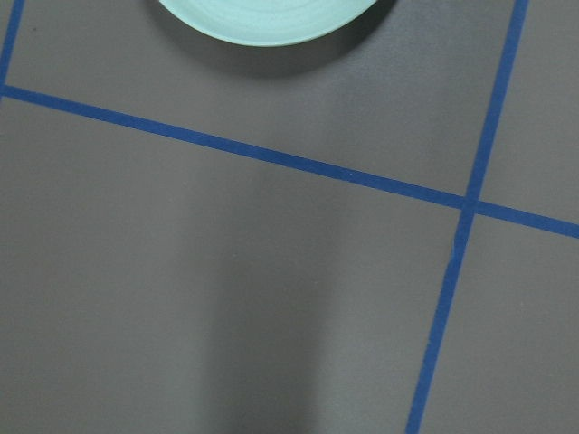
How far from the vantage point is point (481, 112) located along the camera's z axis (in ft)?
1.05

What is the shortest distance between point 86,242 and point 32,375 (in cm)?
12.6

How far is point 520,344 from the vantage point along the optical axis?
31.5 cm

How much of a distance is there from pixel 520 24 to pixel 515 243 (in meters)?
0.17

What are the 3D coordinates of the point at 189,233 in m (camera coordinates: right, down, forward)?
(-0.082, 0.015, 0.344)

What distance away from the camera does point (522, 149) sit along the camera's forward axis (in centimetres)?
31.6

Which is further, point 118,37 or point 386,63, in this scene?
point 118,37

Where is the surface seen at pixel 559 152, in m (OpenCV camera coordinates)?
(0.203, -0.048, 0.313)

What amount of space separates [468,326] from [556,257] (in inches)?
3.31

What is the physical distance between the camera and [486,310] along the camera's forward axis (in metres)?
0.32

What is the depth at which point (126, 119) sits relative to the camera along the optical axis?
1.146 ft

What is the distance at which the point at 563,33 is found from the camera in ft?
1.03

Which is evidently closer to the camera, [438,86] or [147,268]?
[438,86]

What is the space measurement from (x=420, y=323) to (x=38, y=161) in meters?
0.34

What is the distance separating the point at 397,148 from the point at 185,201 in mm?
176

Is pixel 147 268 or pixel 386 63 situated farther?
pixel 147 268

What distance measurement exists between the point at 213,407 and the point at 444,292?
20.8 cm

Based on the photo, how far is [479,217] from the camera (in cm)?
31.9

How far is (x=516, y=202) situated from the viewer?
0.32 meters

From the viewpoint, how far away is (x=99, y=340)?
35.2 cm

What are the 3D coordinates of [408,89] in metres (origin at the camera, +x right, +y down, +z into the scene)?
(0.092, -0.098, 0.325)
